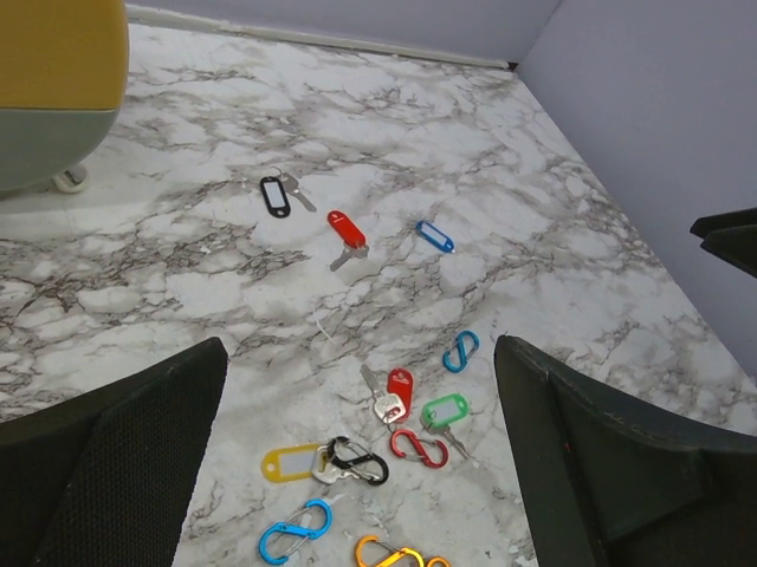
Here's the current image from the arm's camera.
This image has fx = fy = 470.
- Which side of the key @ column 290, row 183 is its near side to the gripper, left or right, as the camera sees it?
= right
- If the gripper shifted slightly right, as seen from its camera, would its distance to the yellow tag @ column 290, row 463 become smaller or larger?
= larger
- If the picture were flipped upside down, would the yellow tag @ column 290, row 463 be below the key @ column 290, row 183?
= no
